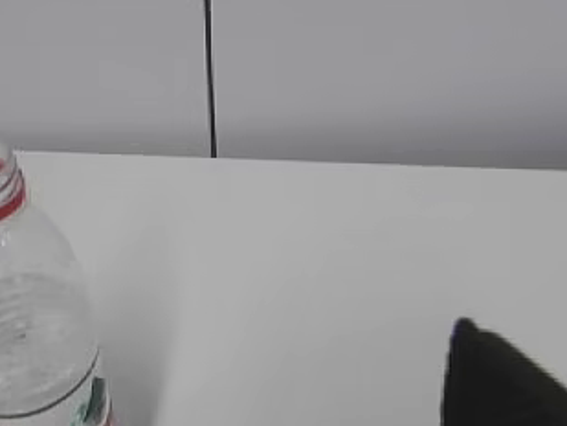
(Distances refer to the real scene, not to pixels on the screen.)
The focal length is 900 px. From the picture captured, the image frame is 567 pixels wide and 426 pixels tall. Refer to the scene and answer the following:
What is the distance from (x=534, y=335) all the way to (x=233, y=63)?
0.267 m

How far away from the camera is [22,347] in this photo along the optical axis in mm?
328

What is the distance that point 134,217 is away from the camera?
60.9 cm

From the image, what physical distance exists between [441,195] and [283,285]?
135mm

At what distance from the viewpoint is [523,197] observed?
62.1 centimetres

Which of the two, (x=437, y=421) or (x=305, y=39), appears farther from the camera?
(x=305, y=39)

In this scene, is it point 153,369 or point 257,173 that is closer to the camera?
point 153,369

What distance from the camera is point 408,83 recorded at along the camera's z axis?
636 mm

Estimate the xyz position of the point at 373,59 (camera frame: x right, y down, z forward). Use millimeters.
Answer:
(62, -106, 625)

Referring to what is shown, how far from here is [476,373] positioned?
114 mm

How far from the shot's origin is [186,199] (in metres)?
0.623

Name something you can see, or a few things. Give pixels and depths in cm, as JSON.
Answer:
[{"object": "uncapped Nongfu Spring bottle", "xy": [37, 379], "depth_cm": 33.5}]

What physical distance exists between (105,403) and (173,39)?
306 mm

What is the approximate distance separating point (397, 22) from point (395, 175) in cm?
10.6

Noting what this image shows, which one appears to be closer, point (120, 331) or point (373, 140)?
point (120, 331)

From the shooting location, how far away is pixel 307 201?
62.0cm

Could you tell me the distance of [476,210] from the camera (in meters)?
0.611

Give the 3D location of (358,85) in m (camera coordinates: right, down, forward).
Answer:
(0.053, -0.090, 0.639)
